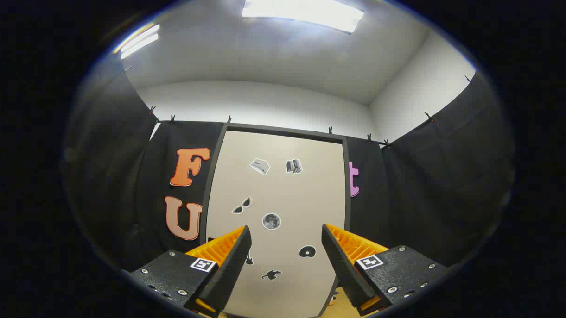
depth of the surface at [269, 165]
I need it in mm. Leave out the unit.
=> 394
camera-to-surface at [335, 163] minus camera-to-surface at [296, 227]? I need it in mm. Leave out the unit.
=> 82
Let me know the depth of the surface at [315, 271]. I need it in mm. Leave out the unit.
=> 272
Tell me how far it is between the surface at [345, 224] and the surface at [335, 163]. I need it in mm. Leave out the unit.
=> 196
